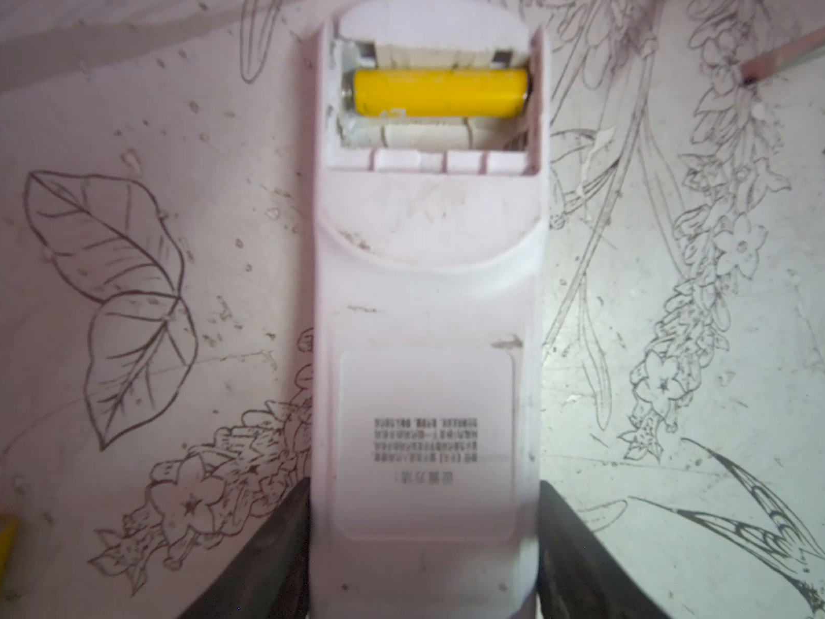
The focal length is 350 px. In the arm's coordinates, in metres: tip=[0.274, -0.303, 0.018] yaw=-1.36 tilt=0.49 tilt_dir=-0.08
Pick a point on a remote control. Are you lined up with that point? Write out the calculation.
Remote control: at (425, 269)
Going straight down, the gripper lands at: (420, 503)
Gap right in the image: about -0.001 m
Gap up in the image: about 0.058 m
Image right, in the arm's axes = (cos(yaw), sin(yaw)) = (cos(-1.36), sin(-1.36)) = (0.209, -0.978)
Image up, in the arm's axes = (-sin(yaw), cos(yaw)) = (0.978, 0.209)
Move = gap right * image right + gap up * image up = -0.001 * (0.209, -0.978) + 0.058 * (0.978, 0.209) = (0.057, 0.013) m
Goal = tip + move = (0.274, -0.303) + (0.057, 0.013) = (0.331, -0.290) m
Length of the move = sqrt(0.057^2 + 0.013^2) = 0.058 m
Lined up (within 0.02 m)? 0.058 >= 0.02, so no
